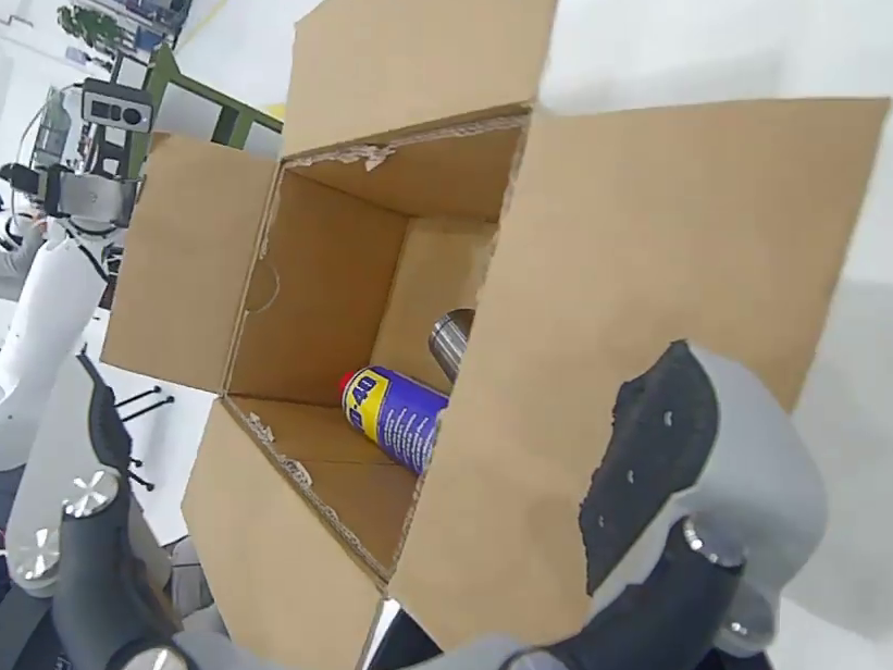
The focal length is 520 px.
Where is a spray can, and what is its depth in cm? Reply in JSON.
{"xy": [395, 410], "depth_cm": 41.6}
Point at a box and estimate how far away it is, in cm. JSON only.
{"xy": [705, 222], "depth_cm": 15.5}
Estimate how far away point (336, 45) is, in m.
0.38
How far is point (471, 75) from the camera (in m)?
0.25
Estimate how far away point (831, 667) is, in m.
0.22
